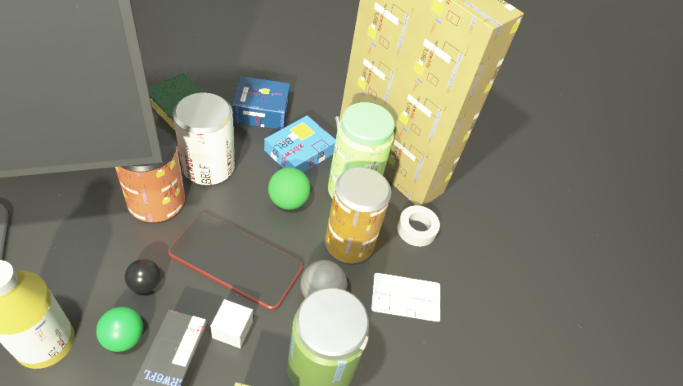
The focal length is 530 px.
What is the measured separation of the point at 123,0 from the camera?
0.416 meters

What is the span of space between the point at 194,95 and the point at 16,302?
0.325 metres

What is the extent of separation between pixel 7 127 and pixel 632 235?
0.800 metres

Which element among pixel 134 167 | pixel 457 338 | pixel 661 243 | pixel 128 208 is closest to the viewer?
pixel 134 167

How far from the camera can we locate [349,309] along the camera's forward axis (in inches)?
20.07

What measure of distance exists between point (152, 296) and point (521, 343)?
449 mm

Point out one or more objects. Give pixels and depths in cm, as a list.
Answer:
- jar [327, 340]: 48.8 cm
- box [261, 102]: 80.5 cm
- ball [119, 329]: 55.5 cm

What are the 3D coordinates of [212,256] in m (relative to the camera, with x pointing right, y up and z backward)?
(-0.161, -0.079, -0.664)

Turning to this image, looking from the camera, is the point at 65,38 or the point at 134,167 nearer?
the point at 65,38

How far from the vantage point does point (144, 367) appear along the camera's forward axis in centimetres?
54.1

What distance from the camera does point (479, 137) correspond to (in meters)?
0.872

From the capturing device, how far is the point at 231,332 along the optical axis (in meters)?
0.579

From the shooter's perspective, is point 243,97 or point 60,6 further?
point 243,97

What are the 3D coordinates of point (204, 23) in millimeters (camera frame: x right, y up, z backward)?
(-250, 309, -968)

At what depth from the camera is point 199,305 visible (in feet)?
2.067

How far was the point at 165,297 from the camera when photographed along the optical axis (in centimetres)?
63.1

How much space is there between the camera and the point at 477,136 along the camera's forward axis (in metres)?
0.874

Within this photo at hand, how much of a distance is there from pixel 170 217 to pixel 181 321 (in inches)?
6.60
